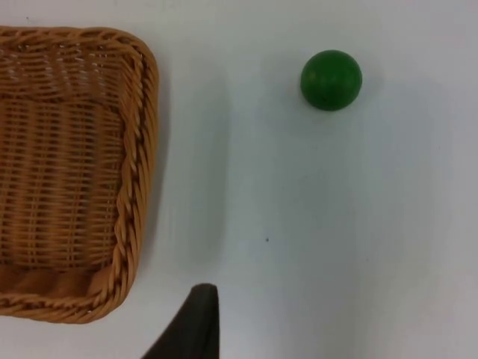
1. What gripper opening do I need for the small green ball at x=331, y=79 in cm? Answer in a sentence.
A gripper closing on the small green ball at x=331, y=79 needs an opening of about 4.4 cm.
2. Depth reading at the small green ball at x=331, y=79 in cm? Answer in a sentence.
From the lens, the small green ball at x=331, y=79 is about 32.8 cm away.
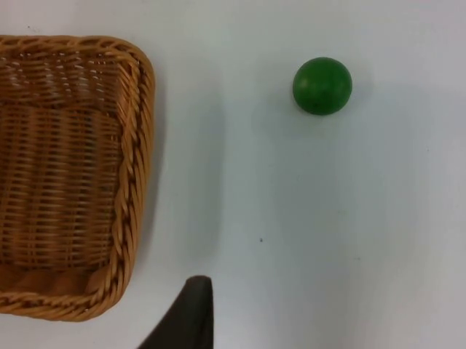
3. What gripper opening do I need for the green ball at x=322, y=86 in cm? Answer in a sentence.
A gripper closing on the green ball at x=322, y=86 needs an opening of about 4.4 cm.
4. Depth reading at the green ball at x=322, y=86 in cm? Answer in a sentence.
From the lens, the green ball at x=322, y=86 is about 33.1 cm away.
